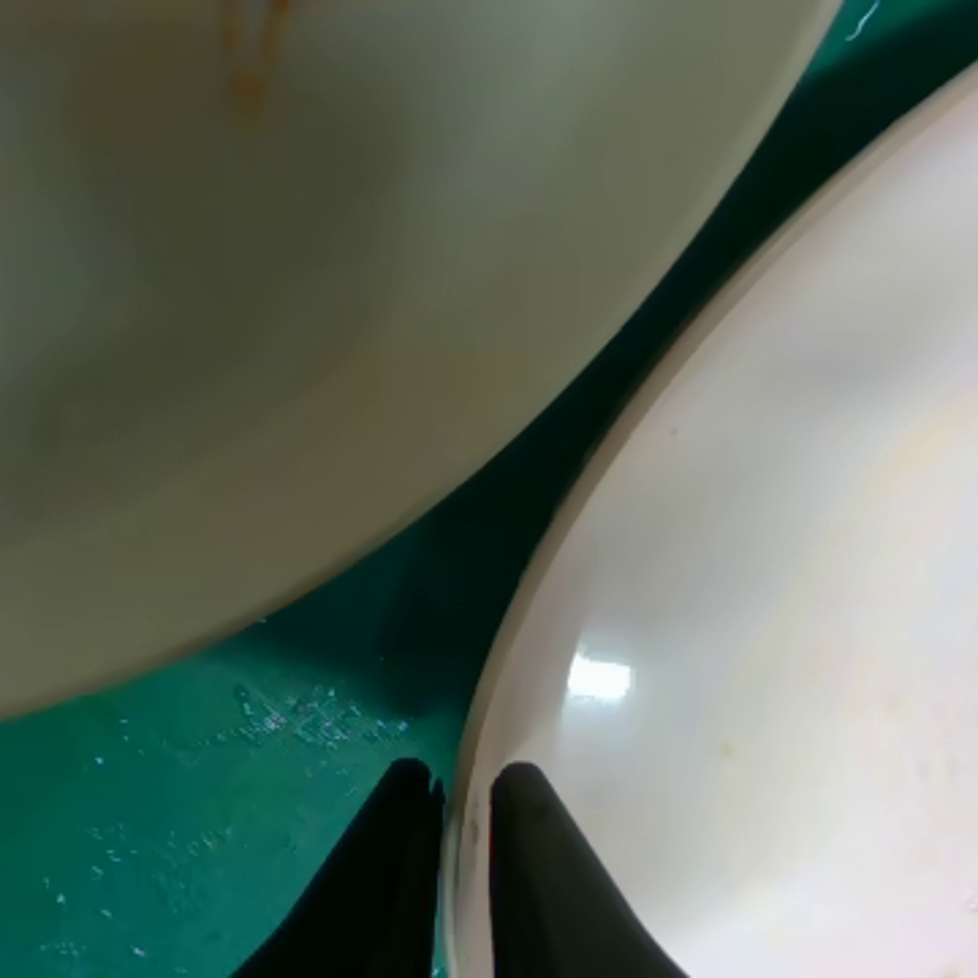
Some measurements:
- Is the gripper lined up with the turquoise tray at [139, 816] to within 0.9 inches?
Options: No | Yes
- No
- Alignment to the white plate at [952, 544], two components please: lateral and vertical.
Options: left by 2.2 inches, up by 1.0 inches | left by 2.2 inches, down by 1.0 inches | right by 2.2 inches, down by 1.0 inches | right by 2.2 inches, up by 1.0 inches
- right by 2.2 inches, up by 1.0 inches
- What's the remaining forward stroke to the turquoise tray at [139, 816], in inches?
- 0.3 inches
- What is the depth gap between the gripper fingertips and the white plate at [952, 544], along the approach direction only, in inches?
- 0.6 inches
